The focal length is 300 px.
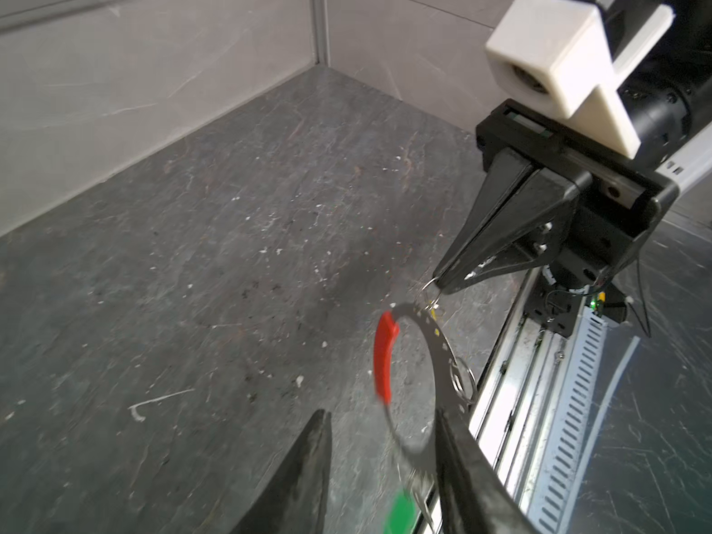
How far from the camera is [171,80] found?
0.620 m

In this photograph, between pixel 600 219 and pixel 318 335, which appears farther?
pixel 318 335

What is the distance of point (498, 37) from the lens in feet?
0.321

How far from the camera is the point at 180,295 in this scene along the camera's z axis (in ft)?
1.542

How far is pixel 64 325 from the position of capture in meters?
0.449

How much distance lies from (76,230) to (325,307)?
42.5cm

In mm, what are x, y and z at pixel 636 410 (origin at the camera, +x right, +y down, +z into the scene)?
(368, 175, 372)

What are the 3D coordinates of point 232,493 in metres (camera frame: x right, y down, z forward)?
(-0.128, 0.224, 0.348)

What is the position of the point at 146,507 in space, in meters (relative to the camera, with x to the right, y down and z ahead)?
(-0.211, 0.230, 0.345)

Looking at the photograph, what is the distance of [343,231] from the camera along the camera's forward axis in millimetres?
531

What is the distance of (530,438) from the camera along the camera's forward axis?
1.189 feet

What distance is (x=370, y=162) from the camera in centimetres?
62.6

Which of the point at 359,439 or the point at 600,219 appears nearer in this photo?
the point at 600,219

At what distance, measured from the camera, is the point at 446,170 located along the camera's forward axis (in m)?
0.615

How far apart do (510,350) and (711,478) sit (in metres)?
0.249

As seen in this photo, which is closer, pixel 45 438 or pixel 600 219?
pixel 600 219

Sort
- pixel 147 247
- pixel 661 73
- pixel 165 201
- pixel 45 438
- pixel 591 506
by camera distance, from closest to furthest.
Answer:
1. pixel 661 73
2. pixel 591 506
3. pixel 45 438
4. pixel 147 247
5. pixel 165 201

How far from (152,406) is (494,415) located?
0.417m

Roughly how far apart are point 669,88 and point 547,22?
108mm

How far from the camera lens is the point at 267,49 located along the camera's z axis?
0.742 metres

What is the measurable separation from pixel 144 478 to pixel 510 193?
442 millimetres

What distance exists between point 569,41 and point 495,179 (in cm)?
7.7

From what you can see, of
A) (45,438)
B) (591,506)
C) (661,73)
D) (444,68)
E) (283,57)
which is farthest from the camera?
(283,57)
